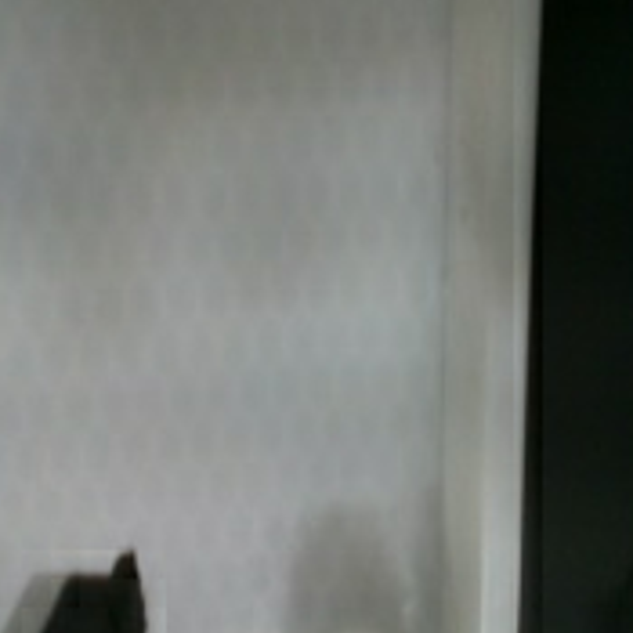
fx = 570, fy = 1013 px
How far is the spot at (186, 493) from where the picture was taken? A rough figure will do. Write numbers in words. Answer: twelve centimetres
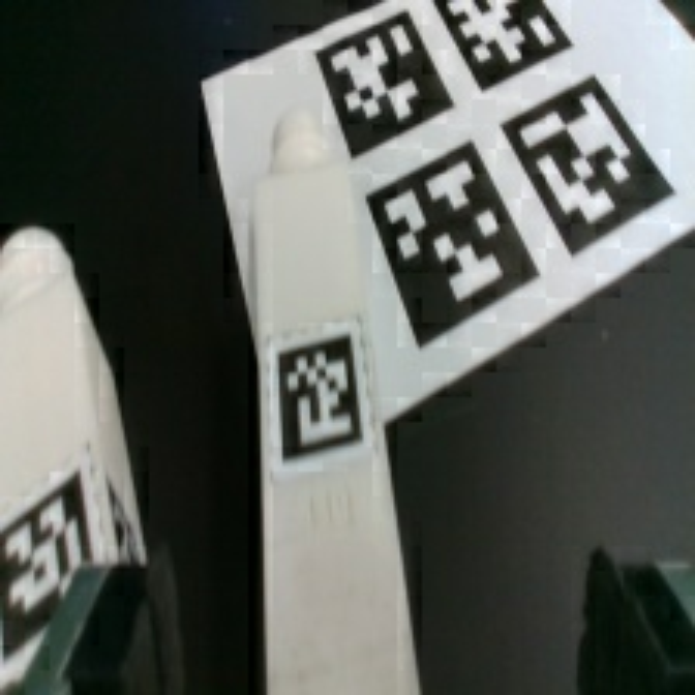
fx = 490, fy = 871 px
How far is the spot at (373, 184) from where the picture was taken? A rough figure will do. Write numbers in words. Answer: twenty centimetres
